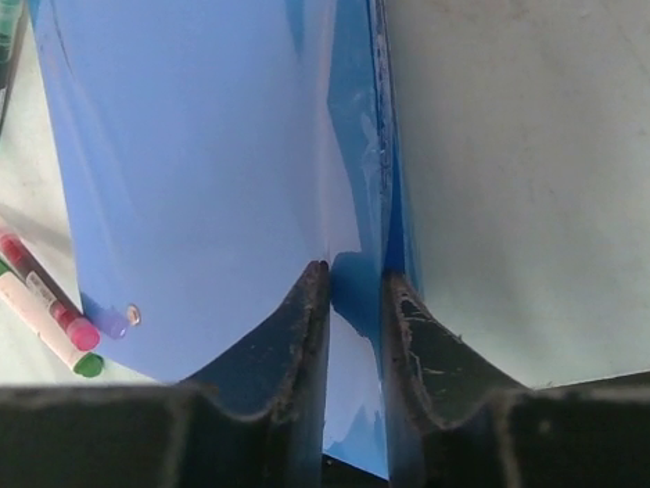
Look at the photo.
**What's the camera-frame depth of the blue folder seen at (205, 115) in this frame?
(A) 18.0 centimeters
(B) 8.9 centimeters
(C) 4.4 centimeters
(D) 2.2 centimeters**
(A) 18.0 centimeters

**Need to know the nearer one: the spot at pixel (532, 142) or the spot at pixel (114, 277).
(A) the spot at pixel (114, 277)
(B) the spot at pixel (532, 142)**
(B) the spot at pixel (532, 142)

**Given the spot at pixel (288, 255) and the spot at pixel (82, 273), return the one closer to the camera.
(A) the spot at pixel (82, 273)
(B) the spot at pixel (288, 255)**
(B) the spot at pixel (288, 255)

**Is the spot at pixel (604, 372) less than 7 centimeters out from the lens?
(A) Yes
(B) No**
(B) No

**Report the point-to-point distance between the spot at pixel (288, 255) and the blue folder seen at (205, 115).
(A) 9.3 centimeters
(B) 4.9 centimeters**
(B) 4.9 centimeters

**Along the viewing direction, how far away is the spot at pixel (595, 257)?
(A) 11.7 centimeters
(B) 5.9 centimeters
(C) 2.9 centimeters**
(A) 11.7 centimeters

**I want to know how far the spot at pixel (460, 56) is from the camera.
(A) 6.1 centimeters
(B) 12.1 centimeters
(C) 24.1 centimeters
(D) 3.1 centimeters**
(B) 12.1 centimeters

